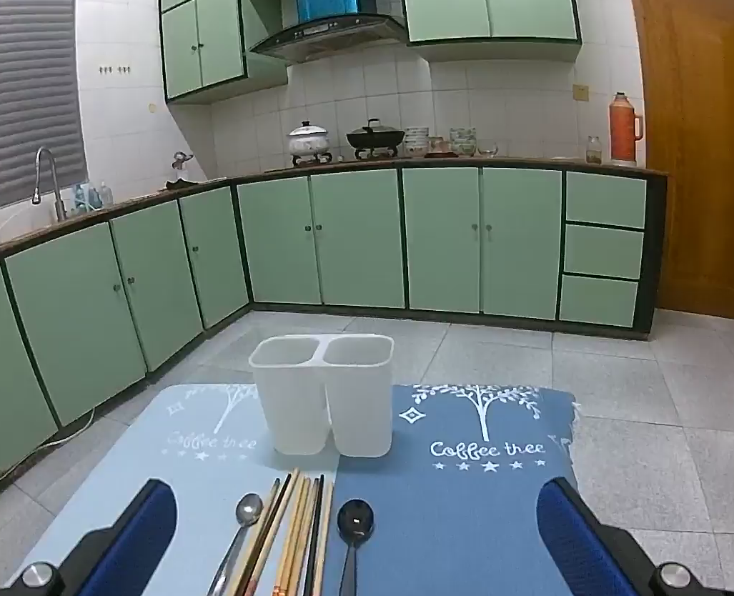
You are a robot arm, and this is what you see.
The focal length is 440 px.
Input: Tell me if the point at (338, 179) is beyond 0.9 m from the camera.
Output: Yes
Input: Of the two, the point at (40, 583) and the point at (148, 256), which one is farther back?
Output: point at (148, 256)
Input: Tell me how far into the scene the point at (402, 269) sits, measured from the camera. I need it in meters. Number only.
Output: 2.13
